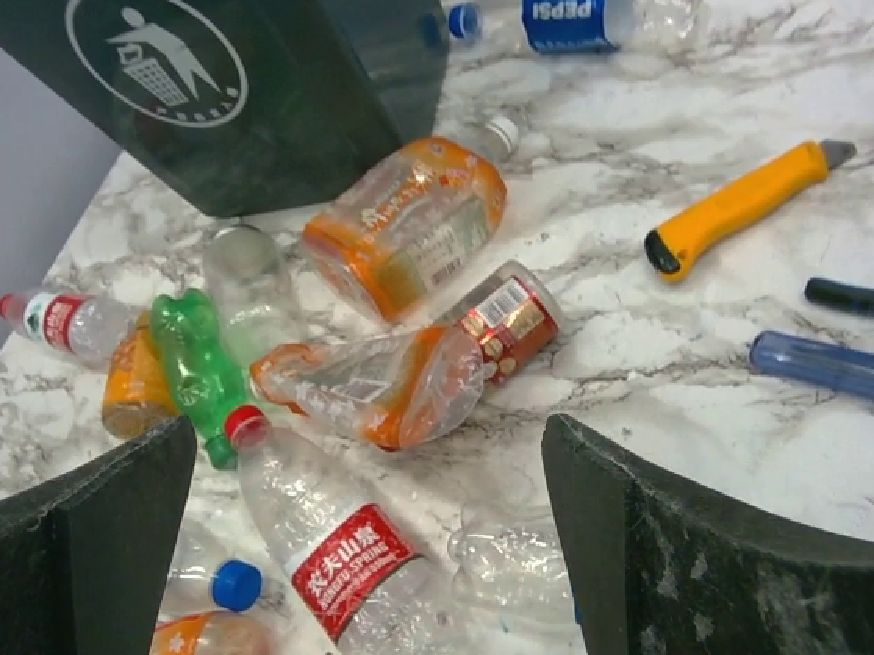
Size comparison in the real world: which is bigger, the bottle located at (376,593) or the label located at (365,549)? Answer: The bottle.
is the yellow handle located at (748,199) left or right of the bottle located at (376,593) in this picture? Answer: Right.
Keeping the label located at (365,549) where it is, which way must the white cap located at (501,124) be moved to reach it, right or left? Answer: Left.
